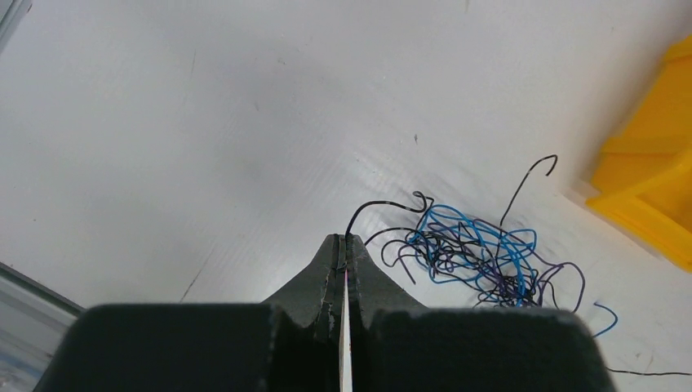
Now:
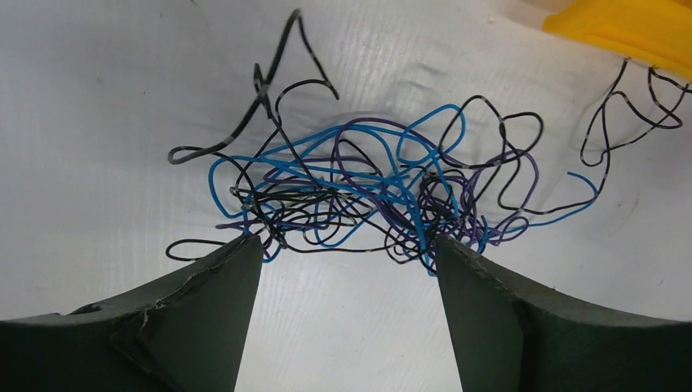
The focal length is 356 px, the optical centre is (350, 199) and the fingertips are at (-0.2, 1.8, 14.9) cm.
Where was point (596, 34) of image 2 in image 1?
[614, 214]
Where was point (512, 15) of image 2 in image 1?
[566, 194]
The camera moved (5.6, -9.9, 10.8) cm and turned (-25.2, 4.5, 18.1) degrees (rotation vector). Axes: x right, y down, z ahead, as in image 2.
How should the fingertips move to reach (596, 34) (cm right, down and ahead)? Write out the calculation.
In image 1: (614, 214)
Lens distortion: small
With the camera's turn undone = (614, 214) rotated by (25.2, -4.5, -18.1) degrees = (570, -34)
Disparity in y = -34 − 34 = -68 px
Pixels from centre = -34 − 199 = -233 px
Depth = (focal length × move down − pixels from centre × move ahead) ÷ disparity = (356 × (-9.9) − (-233) × 10.8) ÷ (-68) = (-3524.4 − (-2516.4)) ÷ (-68) = -1008 ÷ (-68) = 14.8 cm
Right of the camera ≈ 10.4 cm
Down from the camera ≈ -6.9 cm
Offset = (right, down, depth) − fingertips = (10.4, -6.9, 14.8) − (-0.2, 1.8, 14.9) = (10.6, -8.7, -0.1) cm
Between the fingers? no
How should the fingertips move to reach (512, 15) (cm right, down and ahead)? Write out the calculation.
In image 1: (566, 194)
Lens distortion: small
With the camera's turn undone = (566, 194) rotated by (25.2, -4.5, -18.1) degrees = (520, -42)
Disparity in y = -42 − 15 = -57 px
Pixels from centre = -42 − 199 = -241 px
Depth = (focal length × move down − pixels from centre × move ahead) ÷ disparity = (356 × (-9.9) − (-241) × 10.8) ÷ (-57) = (-3524.4 − (-2602.8)) ÷ (-57) = -921.6 ÷ (-57) = 16.2 cm
Right of the camera ≈ 7.4 cm
Down from the camera ≈ -8.6 cm
Offset = (right, down, depth) − fingertips = (7.4, -8.6, 16.2) − (-0.2, 1.8, 14.9) = (7.6, -10.4, 1.3) cm
Between the fingers? no
